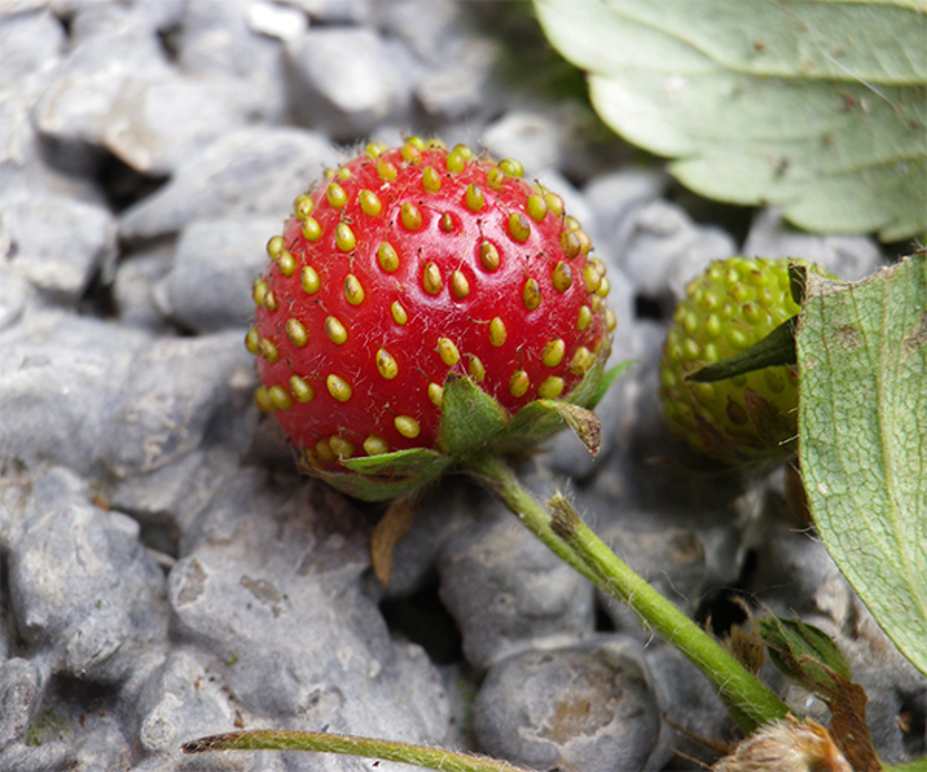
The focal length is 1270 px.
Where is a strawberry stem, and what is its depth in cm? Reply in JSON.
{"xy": [632, 592], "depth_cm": 4.5}
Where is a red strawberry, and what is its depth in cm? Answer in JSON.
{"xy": [421, 303], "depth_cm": 4.4}
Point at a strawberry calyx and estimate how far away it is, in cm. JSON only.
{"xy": [475, 434], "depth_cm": 4.4}
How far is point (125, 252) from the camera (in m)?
0.059
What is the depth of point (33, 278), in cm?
5.4
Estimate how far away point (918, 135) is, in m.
0.057
